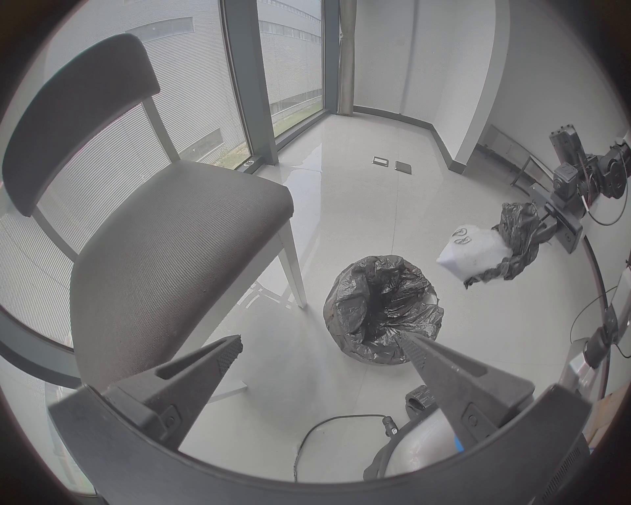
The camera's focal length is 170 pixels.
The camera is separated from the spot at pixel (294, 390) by 0.416 meters.
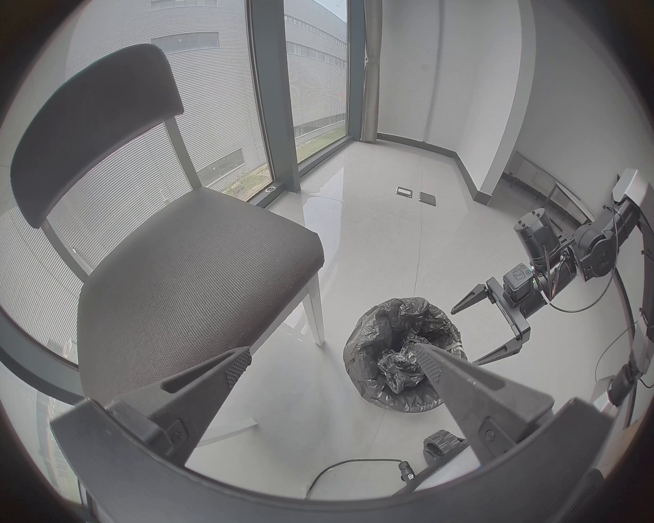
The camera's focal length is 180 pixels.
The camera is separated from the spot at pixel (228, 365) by 0.073 meters.
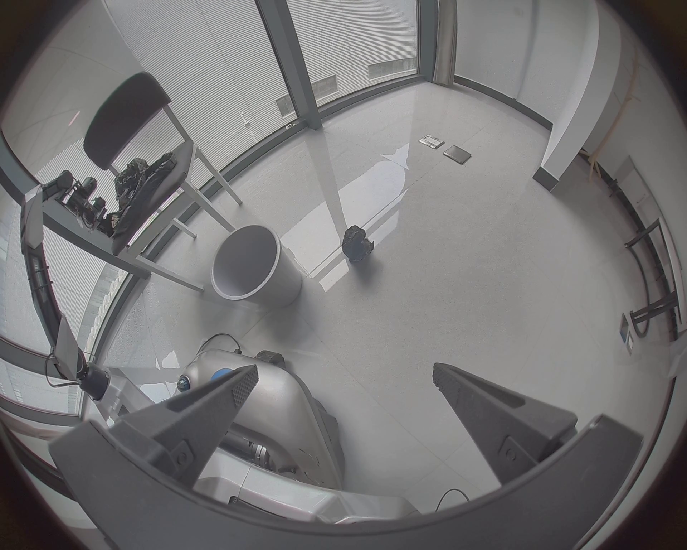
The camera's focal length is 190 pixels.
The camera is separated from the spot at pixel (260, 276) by 0.674 meters.
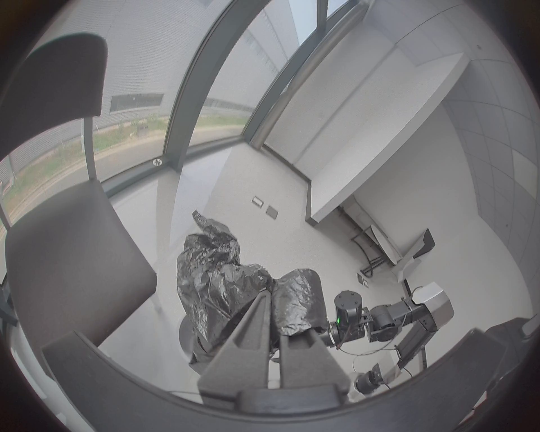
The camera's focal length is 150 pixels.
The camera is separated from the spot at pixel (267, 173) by 1.922 meters.
